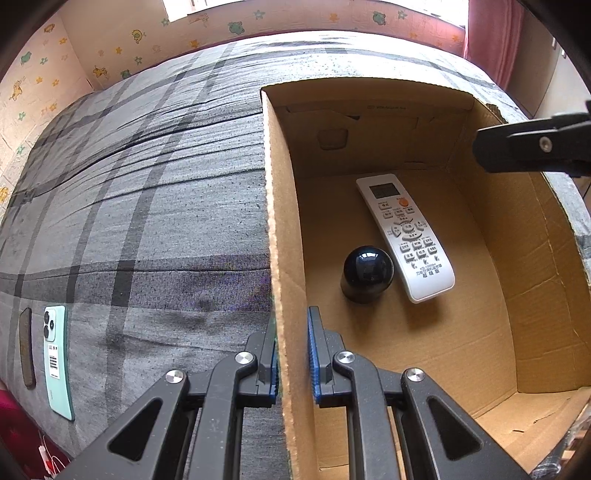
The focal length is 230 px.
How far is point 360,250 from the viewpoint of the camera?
0.514ft

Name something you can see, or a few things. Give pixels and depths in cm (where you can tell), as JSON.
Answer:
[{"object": "open cardboard box", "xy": [284, 236]}, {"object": "mint-green phone", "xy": [57, 358]}, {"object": "white remote control", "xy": [405, 235], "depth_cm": 17.3}]

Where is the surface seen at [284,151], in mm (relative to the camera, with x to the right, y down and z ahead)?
(-5, -72, 147)

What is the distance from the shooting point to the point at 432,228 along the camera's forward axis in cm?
19.6

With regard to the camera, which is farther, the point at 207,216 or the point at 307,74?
the point at 307,74

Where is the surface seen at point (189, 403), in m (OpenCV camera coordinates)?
(-0.035, 0.050, 0.060)

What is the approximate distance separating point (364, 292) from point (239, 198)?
158 millimetres

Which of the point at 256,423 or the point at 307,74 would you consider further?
the point at 307,74

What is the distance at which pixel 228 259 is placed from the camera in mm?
203

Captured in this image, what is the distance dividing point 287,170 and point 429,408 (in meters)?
0.146

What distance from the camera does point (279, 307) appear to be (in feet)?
0.242

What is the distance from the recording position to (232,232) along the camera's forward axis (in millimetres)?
215

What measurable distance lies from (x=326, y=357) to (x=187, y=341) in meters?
0.143

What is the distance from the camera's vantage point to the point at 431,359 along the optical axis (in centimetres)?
14.9

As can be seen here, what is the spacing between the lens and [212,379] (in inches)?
2.61

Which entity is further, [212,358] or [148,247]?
[148,247]

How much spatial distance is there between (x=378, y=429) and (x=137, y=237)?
0.911 feet

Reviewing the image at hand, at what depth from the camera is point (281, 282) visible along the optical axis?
81mm
